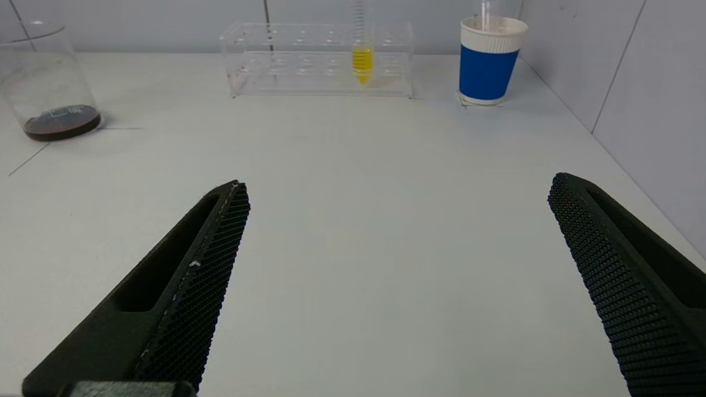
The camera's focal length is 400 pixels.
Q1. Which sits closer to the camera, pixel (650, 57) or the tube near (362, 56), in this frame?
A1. Pixel (650, 57).

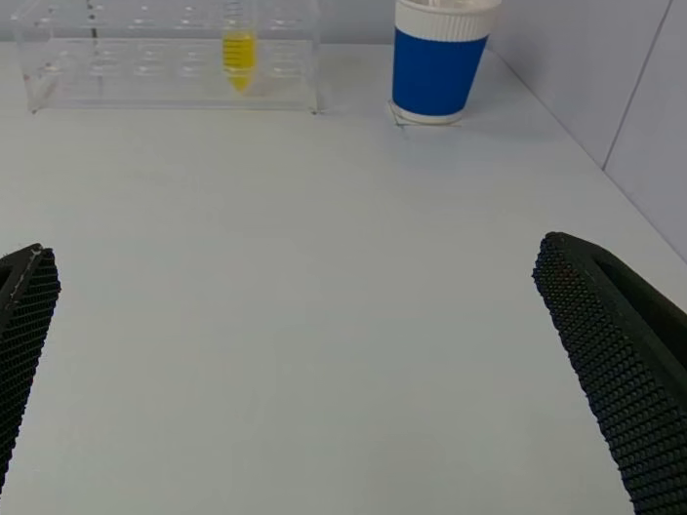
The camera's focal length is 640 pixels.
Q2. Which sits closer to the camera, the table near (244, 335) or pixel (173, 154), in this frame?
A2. The table near (244, 335).

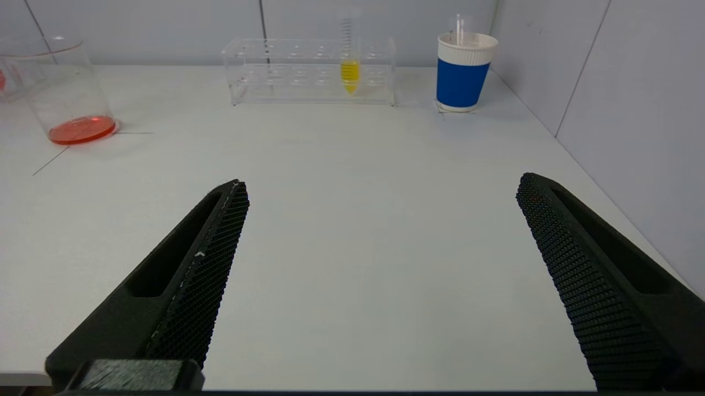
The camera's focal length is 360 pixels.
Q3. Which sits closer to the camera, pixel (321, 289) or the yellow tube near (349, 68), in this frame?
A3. Pixel (321, 289).

